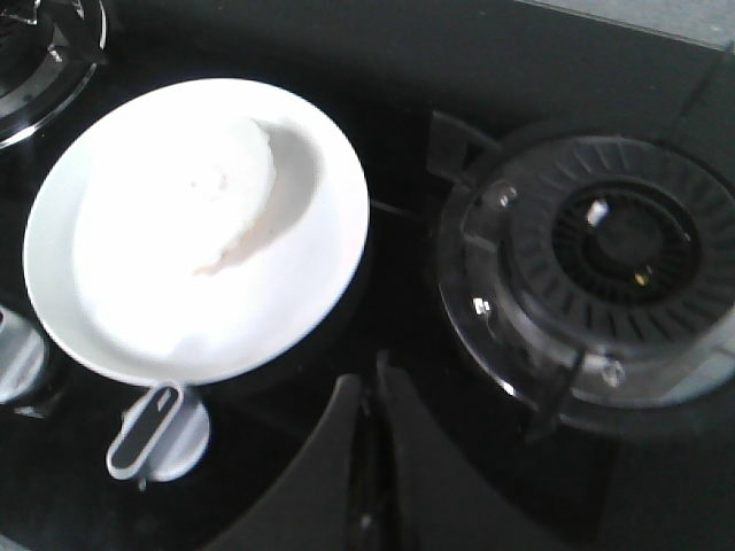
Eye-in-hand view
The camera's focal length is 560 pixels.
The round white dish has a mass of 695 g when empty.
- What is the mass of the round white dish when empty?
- The empty dish has a mass of 695 g.
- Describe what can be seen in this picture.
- A shiny black gas stove is seen from above, with a round white dish holding a pale object, dark burners, silvery control knobs and a dark gripper at the bottom edge.
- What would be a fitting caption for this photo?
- A white dish rests on a black stovetop beside a round burner.
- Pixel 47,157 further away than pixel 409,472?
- yes
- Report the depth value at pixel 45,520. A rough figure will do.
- I'd estimate 27 cm.
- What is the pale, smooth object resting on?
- A round white dish
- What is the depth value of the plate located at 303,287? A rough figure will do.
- Its depth is about 30 cm.
